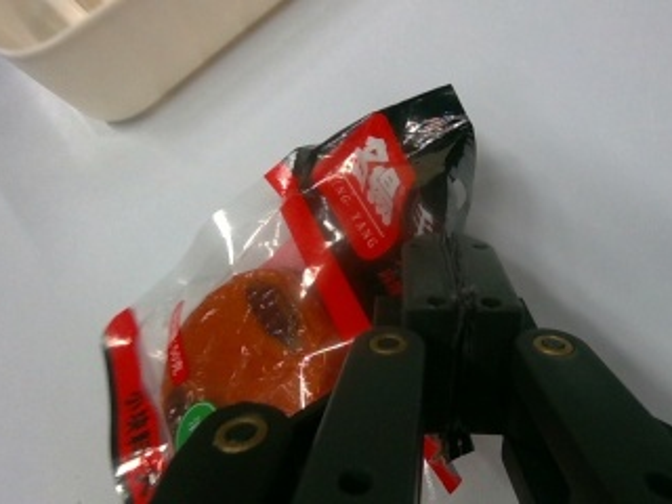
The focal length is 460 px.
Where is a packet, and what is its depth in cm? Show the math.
Pixel: (236, 334)
Opposite edges: (113, 467), (461, 105)
Span in pixels = sqrt((461 - 113)^2 + (467 - 105)^2) = 502 px
True span ≈ 14.8 cm
Distance from the camera = focal length * true span / span in pixels = 460 * 14.8 / 502 = 13.6 cm
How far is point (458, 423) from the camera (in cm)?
8.4
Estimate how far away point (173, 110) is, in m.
0.21
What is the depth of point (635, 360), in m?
0.14
